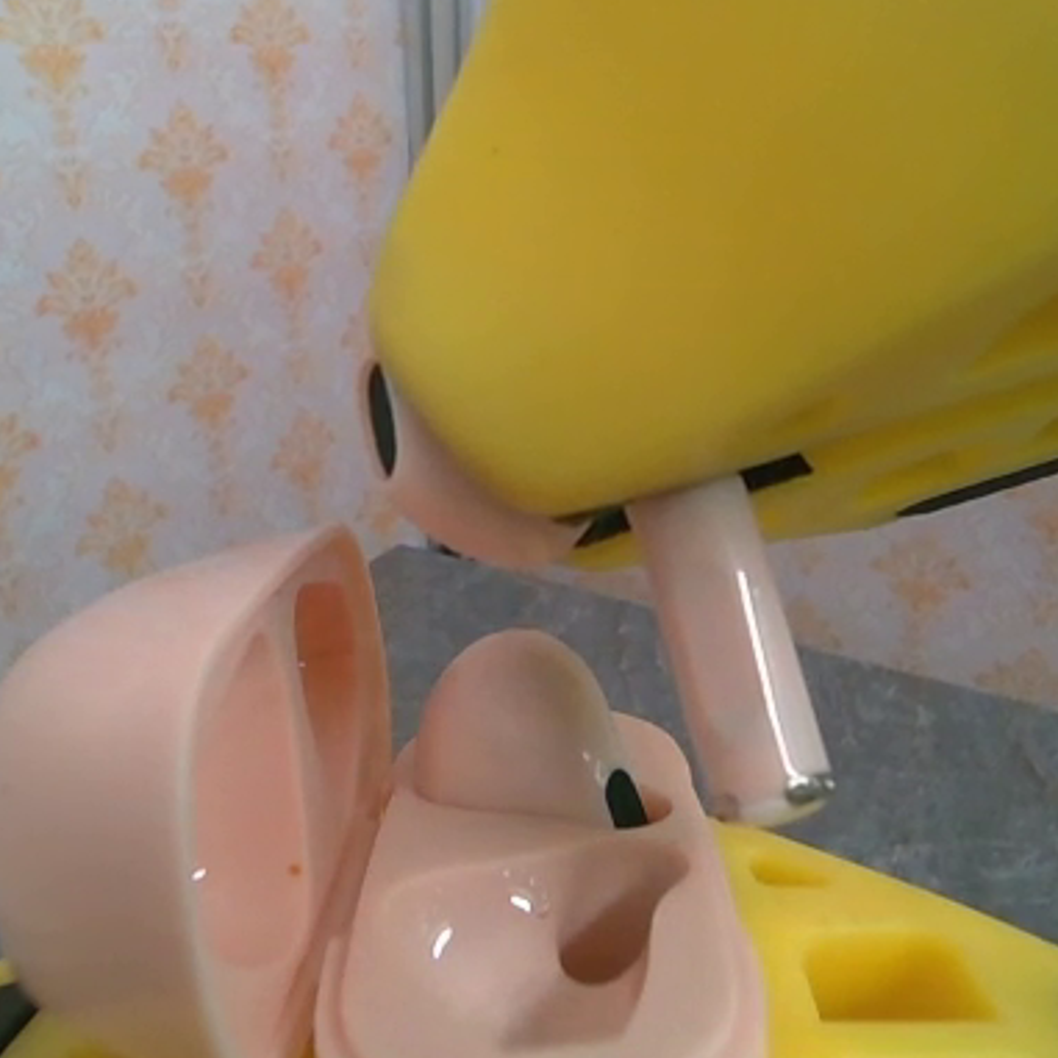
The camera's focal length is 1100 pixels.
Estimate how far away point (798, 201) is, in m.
0.043
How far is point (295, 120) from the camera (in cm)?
64.0
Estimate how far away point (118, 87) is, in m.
0.534
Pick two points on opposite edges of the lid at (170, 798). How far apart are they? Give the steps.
Actual size ~ 2.9 cm
Opposite edges: (91, 1036), (255, 544)
Size in pixels = sqrt((255 - 91)**2 + (1036 - 544)**2) = 519 px
